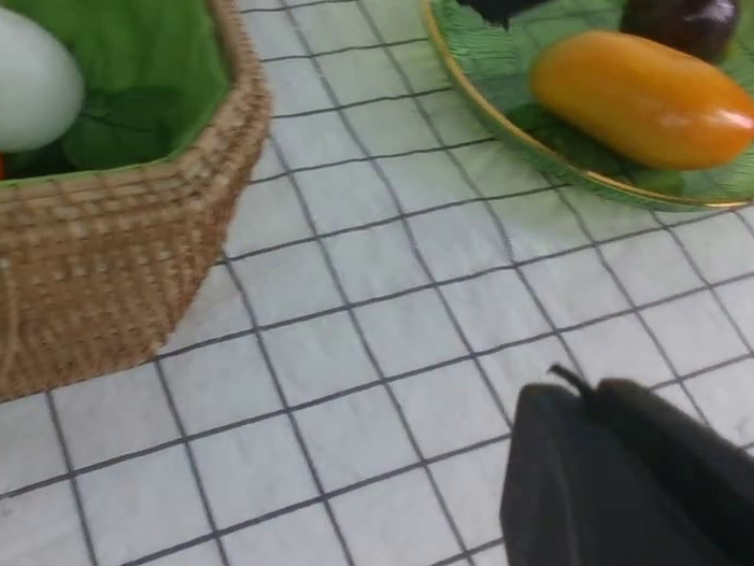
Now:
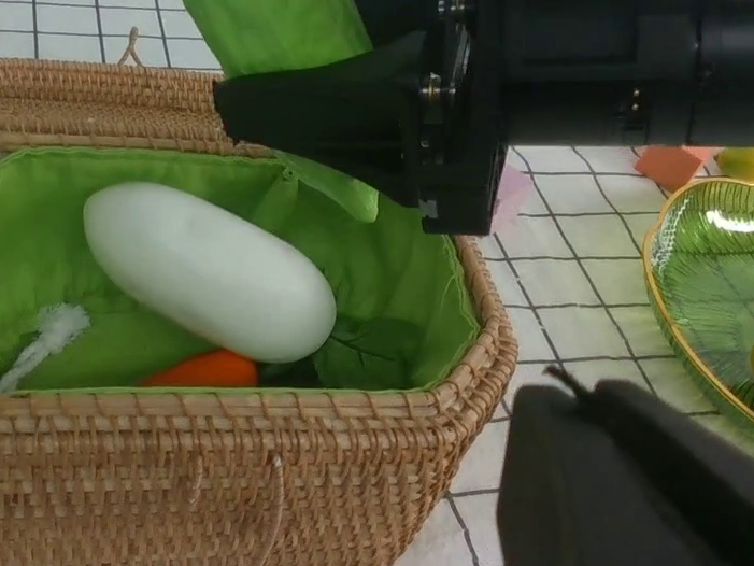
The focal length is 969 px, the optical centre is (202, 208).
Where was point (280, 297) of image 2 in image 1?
[8, 77]
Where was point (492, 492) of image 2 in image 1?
[271, 250]
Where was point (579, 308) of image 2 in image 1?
[358, 50]
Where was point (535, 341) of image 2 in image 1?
[312, 91]
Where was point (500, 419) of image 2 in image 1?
[279, 176]
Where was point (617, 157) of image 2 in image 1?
out of view
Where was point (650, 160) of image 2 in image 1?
out of view
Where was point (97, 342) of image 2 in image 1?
out of view
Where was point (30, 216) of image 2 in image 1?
out of view
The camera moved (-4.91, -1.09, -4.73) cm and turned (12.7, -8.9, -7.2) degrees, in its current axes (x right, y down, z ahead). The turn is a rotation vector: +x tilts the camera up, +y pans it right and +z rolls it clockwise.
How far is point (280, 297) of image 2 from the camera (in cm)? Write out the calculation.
Same point in image 1: (8, 77)
Lens distortion: small
Corrected for the turn = (8, 77) rotated by (-12.7, 8.9, 7.2) degrees = (166, 280)
Shift in x = 166 - 280 = -114 px
Pixels from centre = 166 - 202 = -36 px
Depth = (focal length * move right - pixels from centre * move ahead) / shift = (969 * (-4.91) - (-36) * (-4.73)) / (-114) = (-4757.79 - 170.28) / (-114) = -4928.07 / (-114) = 43.2 cm
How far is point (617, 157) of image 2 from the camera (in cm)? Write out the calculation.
Same point in image 1: out of view, so can't triangulate
Depth ~ 71.6 cm
